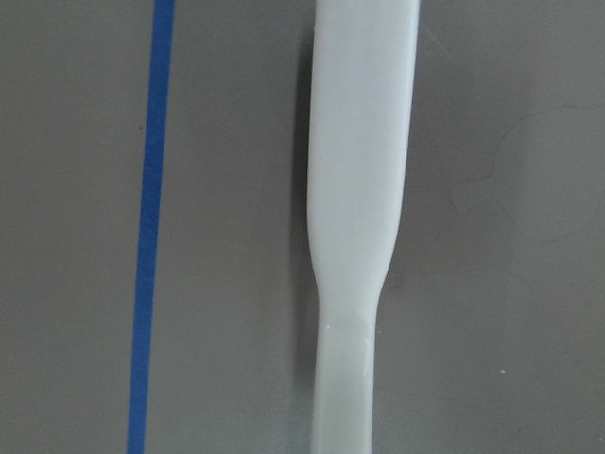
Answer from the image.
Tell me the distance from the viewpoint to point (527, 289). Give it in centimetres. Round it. 23 cm
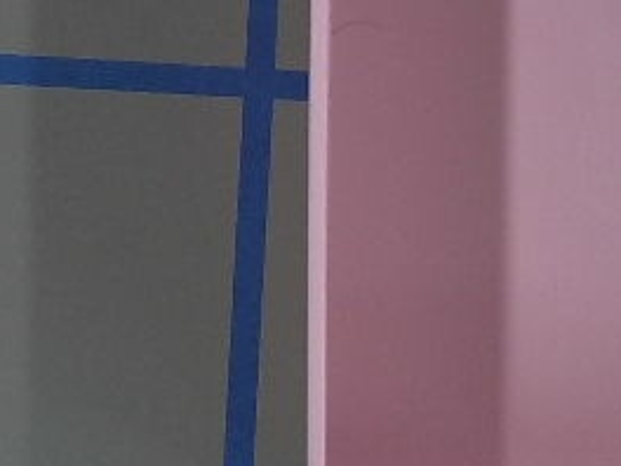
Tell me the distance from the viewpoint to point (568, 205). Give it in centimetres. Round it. 37 cm
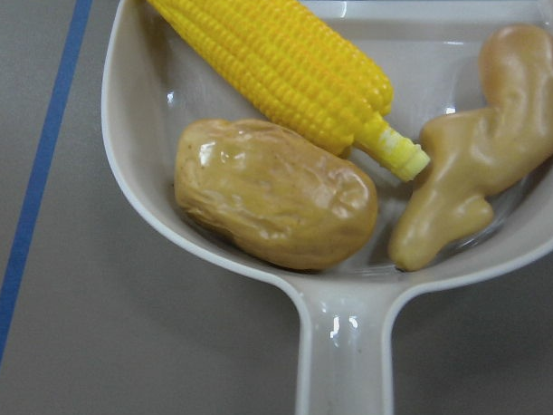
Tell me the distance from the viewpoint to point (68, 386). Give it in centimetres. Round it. 21 cm
